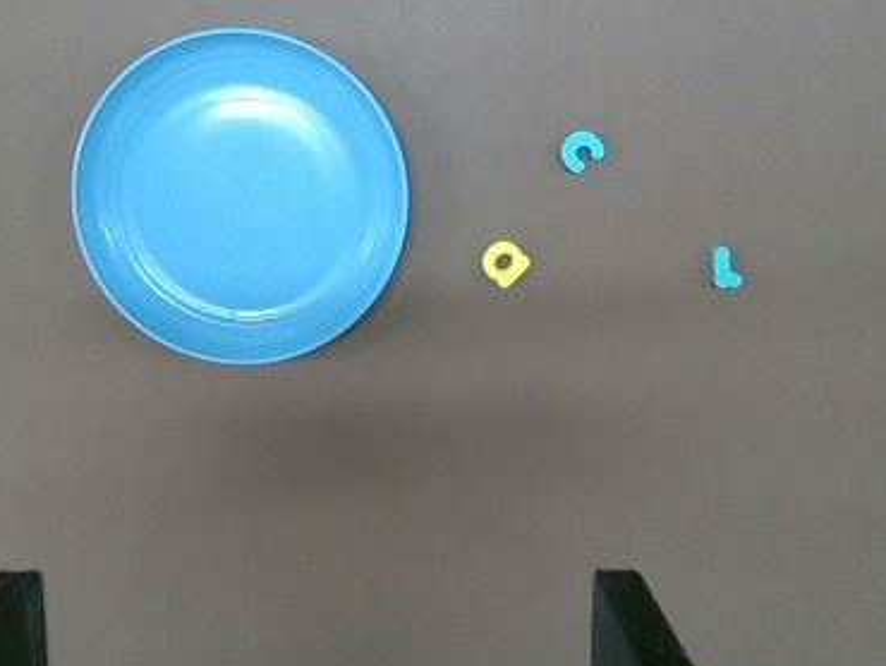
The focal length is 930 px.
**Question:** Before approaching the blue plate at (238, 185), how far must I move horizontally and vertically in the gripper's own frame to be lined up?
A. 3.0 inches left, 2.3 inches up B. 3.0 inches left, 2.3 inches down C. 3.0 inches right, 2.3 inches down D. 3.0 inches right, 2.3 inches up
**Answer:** A

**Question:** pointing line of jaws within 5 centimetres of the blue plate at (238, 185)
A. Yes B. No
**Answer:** B

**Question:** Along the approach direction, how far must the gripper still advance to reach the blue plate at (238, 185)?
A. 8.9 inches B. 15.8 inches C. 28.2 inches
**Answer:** B

